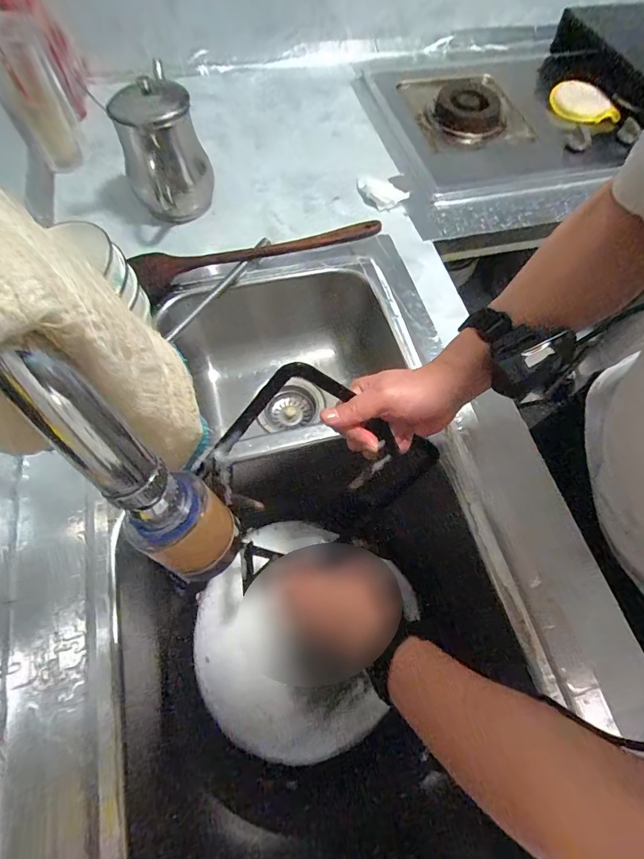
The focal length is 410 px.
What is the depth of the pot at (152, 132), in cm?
57.8
